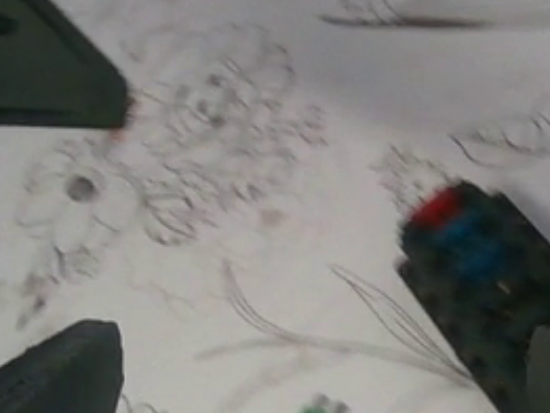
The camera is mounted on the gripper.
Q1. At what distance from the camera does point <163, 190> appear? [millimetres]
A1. 428mm

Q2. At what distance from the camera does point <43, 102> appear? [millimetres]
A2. 210mm

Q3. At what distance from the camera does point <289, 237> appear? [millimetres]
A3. 372mm

